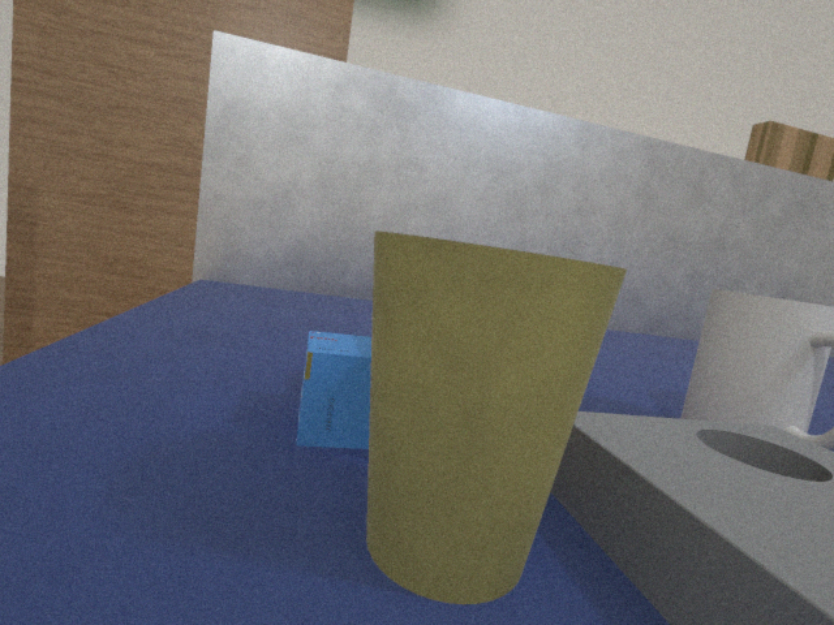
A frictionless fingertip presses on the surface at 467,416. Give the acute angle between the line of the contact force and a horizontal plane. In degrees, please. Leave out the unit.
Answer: 6
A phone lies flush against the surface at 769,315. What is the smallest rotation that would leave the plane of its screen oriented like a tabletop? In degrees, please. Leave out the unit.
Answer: 90
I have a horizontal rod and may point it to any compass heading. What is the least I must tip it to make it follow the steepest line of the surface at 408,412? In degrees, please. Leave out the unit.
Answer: 84
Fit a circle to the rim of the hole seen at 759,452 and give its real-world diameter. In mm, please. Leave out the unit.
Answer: 51
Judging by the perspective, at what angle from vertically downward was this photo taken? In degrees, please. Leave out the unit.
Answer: 82
